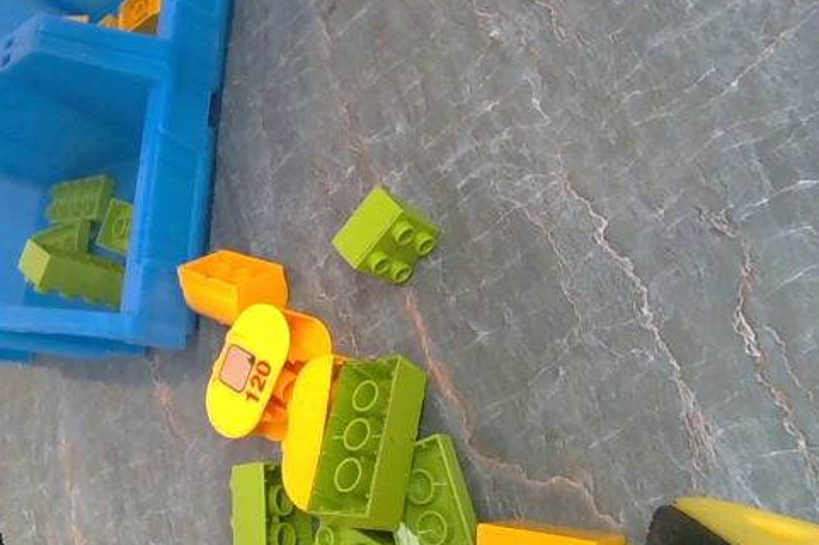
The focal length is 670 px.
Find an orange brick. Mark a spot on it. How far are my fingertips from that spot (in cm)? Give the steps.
Where the fingertips would meet: pixel (323, 527), depth ≈ 9.4 cm
Orange brick: pixel (232, 285), depth ≈ 31.7 cm
Ahead = object depth − fingertip depth = 31.7 − 9.4 = 22.3 cm
Right of the fingertips ≈ -4.0 cm
Down from the fingertips ≈ -3.2 cm
Total distance = √(ahead² + right² + down²) = √(22.3² + (-4.0)² + (-3.2)²) = 22.9 cm
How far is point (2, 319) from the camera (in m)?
0.311
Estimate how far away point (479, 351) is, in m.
0.268
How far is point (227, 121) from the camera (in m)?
0.408
